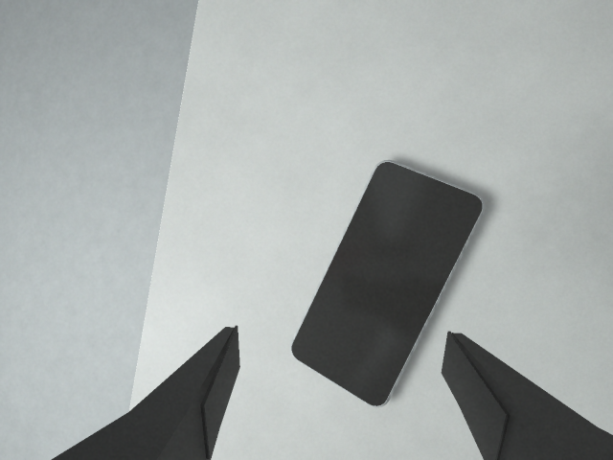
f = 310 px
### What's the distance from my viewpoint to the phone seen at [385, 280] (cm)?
I'd say 21 centimeters.

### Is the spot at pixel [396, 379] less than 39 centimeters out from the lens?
yes

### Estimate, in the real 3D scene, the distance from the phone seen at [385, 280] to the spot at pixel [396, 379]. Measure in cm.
7 centimeters

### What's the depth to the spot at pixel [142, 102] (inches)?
Its depth is about 51 inches.

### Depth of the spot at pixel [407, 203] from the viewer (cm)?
I'd say 21 centimeters.

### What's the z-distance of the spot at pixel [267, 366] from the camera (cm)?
24 centimeters.

